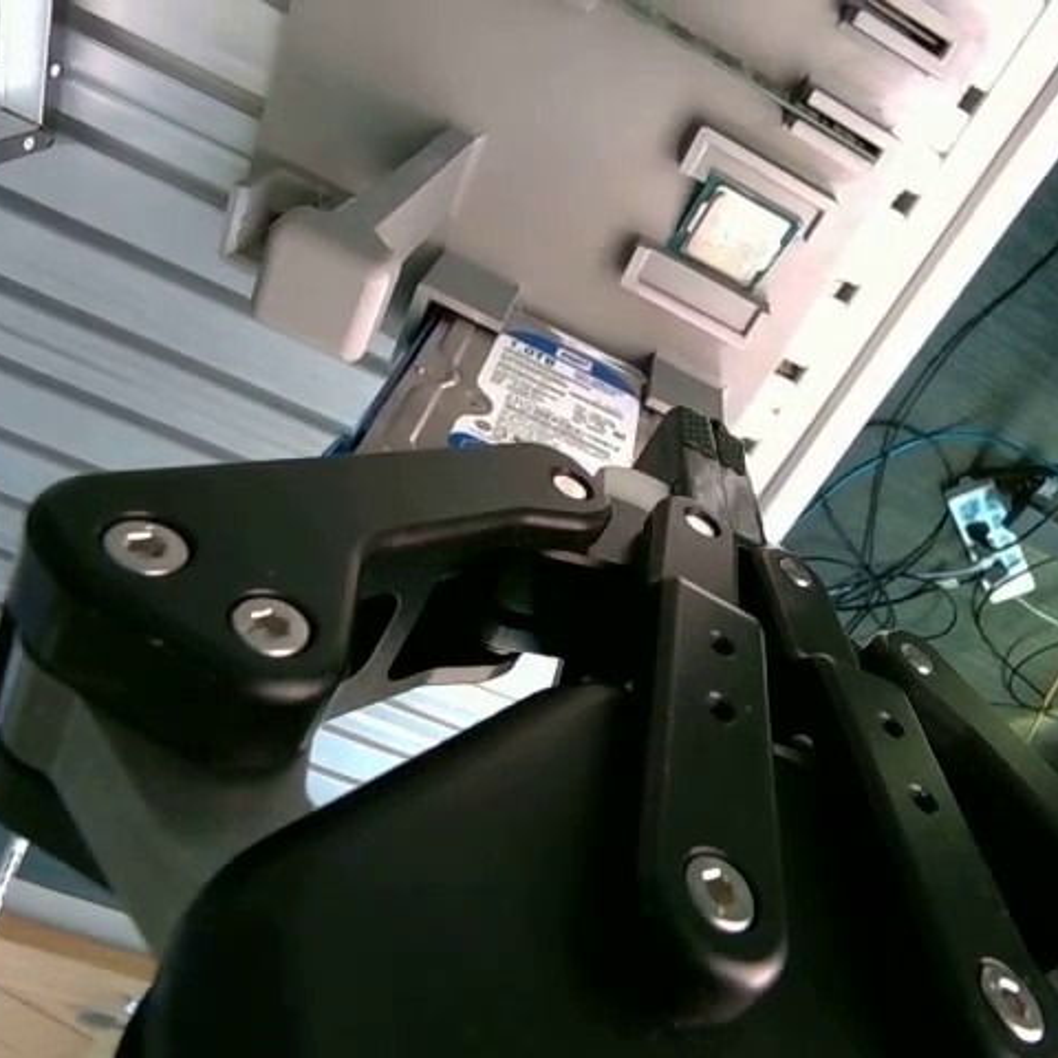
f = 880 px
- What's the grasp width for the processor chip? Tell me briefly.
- Maybe 3.7 cm.
